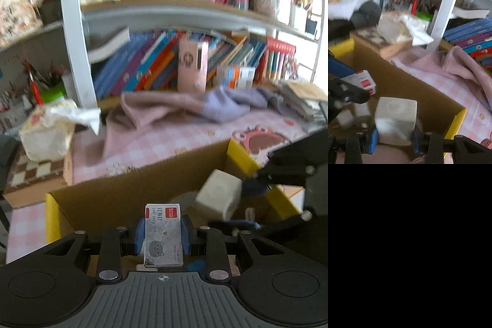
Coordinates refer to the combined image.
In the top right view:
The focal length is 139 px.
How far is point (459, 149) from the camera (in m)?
0.069
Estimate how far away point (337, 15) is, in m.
0.494
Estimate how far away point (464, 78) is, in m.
0.411
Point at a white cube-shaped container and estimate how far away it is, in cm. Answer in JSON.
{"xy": [395, 117], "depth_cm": 11.7}
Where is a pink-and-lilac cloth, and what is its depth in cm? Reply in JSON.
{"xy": [473, 74], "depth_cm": 36.7}
